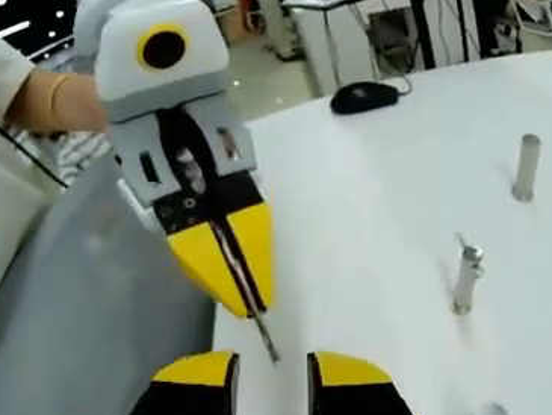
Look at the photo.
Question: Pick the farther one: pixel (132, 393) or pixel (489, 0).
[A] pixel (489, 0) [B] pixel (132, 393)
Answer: A

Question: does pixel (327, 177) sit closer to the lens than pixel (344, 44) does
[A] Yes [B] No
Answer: A

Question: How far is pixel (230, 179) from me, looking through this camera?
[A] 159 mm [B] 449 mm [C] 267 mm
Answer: A

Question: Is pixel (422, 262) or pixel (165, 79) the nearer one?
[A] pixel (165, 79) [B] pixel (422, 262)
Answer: A

